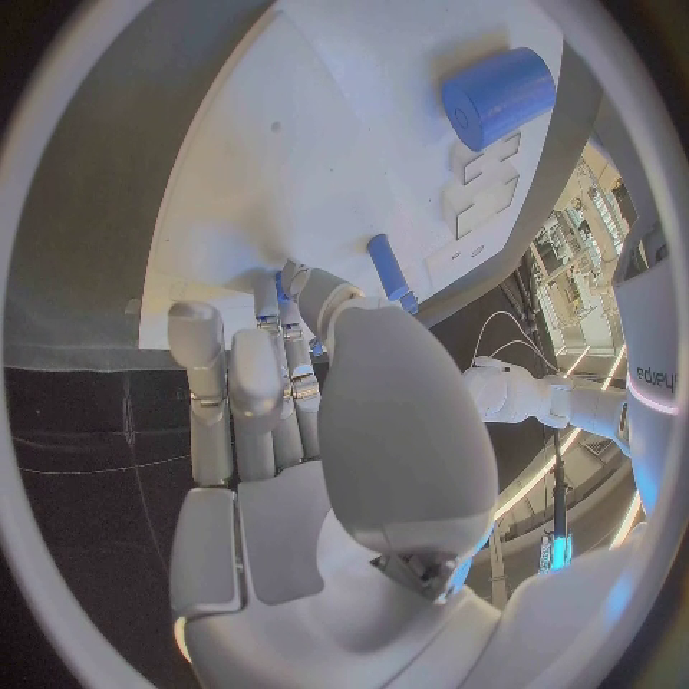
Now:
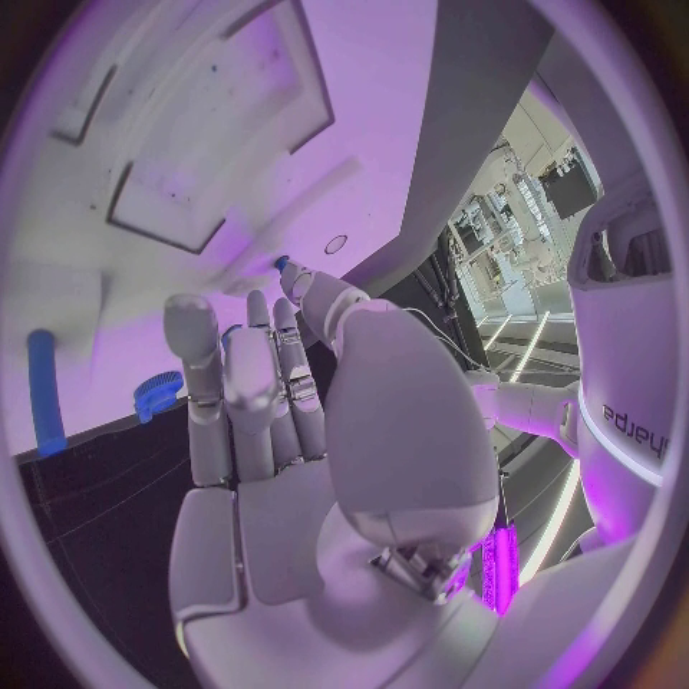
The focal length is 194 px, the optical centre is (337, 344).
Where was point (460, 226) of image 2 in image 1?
[539, 242]
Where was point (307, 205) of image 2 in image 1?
[477, 229]
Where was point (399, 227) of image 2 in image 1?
[504, 243]
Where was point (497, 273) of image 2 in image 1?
[576, 296]
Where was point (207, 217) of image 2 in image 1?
[466, 228]
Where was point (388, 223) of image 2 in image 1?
[499, 242]
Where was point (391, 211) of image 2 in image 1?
[502, 234]
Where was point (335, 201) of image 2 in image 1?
[485, 228]
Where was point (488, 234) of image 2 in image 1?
[567, 253]
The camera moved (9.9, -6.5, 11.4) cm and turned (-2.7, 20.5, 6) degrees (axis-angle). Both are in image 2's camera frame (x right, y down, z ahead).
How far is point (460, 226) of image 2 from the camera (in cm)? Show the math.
Match in image 1: (539, 242)
Lens distortion: too large to triangulate
Depth by eye ≈ 315.4 cm
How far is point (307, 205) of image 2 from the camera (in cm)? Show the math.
Match in image 1: (477, 229)
Lens distortion: too large to triangulate
Depth by eye ≈ 10.5 cm
